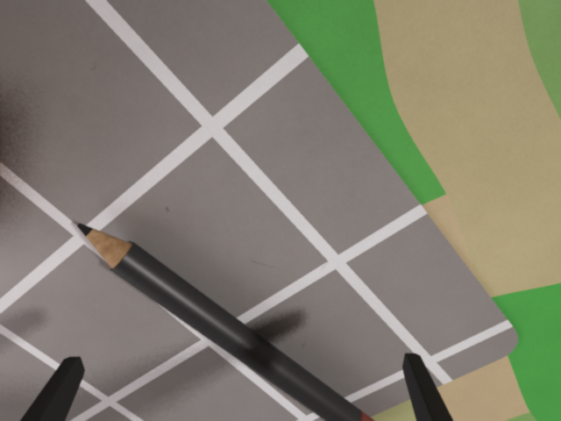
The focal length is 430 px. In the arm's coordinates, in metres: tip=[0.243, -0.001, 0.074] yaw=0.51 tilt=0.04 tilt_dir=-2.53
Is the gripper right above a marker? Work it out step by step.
Marker: pixel (220, 326)
Going straight down, the gripper lands at: (255, 277)
Gap right in the image ≈ -0.011 m
Gap up in the image ≈ -0.013 m
Image right, in the arm's axes = (cos(yaw), sin(yaw)) = (cos(0.51), sin(0.51)) = (0.873, 0.488)
Image up, in the arm's axes = (-sin(yaw), cos(yaw)) = (-0.488, 0.873)
Move = gap right * image right + gap up * image up = -0.011 * (0.873, 0.488) + (-0.013) * (-0.488, 0.873) = (-0.003, -0.017) m
New position = tip + move = (0.243, -0.001) + (-0.003, -0.017) = (0.240, -0.018) m
Length of the move = sqrt((-0.003)^2 + (-0.017)^2) = 0.017 m
Lined up (within 0.02 m)? 0.017 < 0.02, so yes
